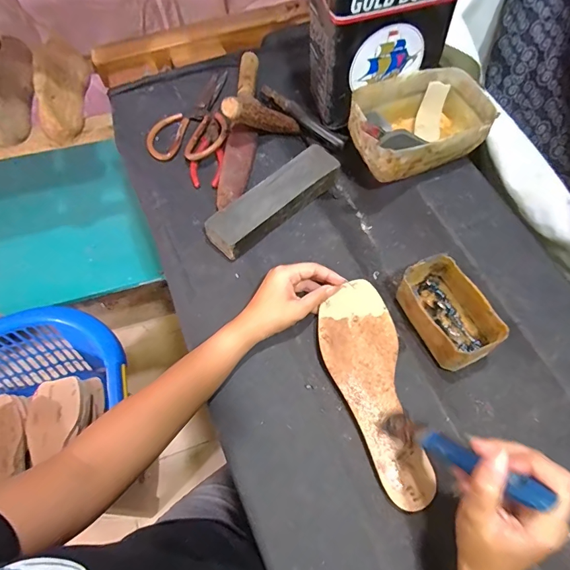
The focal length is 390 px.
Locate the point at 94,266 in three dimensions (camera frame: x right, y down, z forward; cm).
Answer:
(-38.1, -3.4, 81.7)

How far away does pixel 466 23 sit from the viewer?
647mm

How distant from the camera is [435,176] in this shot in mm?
560

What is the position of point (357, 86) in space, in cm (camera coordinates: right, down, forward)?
(9.9, -26.4, 54.3)

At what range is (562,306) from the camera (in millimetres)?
455

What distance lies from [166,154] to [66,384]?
461mm

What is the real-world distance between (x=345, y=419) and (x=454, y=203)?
1.093 ft

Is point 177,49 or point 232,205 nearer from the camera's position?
point 232,205

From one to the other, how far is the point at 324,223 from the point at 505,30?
441mm

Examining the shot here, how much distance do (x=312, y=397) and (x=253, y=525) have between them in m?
0.13

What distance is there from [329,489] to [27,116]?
67.2cm

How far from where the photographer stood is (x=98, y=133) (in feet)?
2.14

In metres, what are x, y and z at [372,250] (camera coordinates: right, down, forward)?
(0.126, -0.047, 0.554)

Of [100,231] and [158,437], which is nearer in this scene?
[158,437]

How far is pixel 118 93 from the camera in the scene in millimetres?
646

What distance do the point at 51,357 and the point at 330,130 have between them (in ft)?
2.31

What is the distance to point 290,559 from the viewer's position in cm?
34.0

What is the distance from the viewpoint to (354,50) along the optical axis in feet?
1.67

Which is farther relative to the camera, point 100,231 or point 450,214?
point 100,231

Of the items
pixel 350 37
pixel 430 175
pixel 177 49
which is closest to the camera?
pixel 350 37

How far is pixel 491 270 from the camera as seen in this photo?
49.1cm

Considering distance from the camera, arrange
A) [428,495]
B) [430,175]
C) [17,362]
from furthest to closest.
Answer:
[17,362] > [430,175] > [428,495]

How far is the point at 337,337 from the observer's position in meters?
0.43
